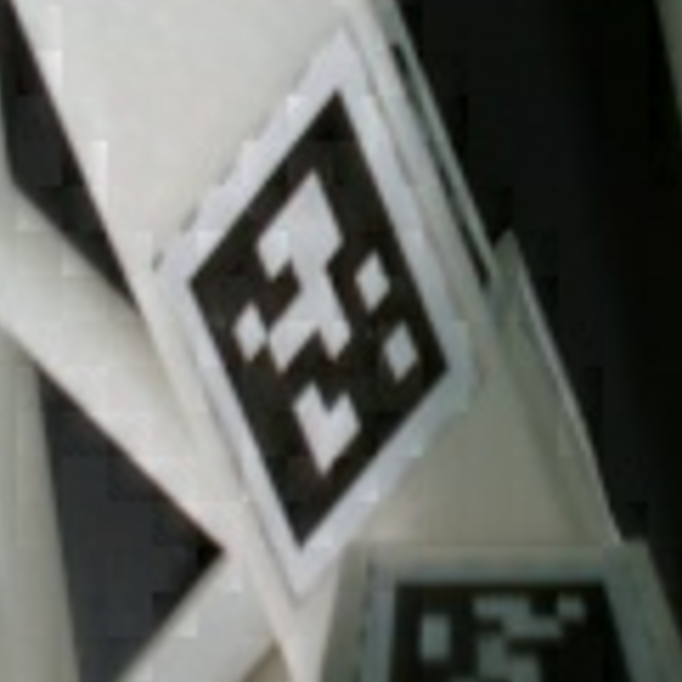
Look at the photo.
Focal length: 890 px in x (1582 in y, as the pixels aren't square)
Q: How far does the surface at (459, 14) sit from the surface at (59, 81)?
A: The surface at (59, 81) and the surface at (459, 14) are 103 mm apart.
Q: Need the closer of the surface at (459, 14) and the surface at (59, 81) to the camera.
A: Comparing the surface at (459, 14) with the surface at (59, 81), the nearer to the camera is the surface at (59, 81).
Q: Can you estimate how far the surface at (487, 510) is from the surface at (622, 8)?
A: The surface at (622, 8) and the surface at (487, 510) sit about 105 mm from each other.
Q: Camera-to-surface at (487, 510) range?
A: The surface at (487, 510) appears at a camera distance of 91 mm.
